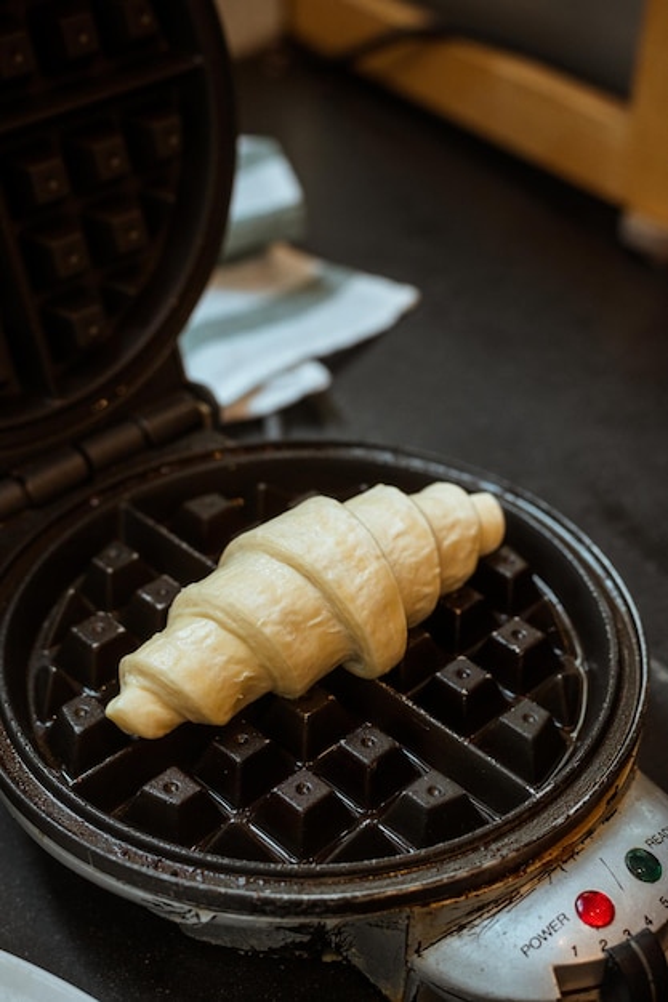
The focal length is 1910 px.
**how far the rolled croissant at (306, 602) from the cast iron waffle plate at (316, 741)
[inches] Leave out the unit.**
1.7

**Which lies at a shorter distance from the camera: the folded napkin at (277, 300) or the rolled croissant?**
rolled croissant

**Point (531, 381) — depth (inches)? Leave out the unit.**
34.3

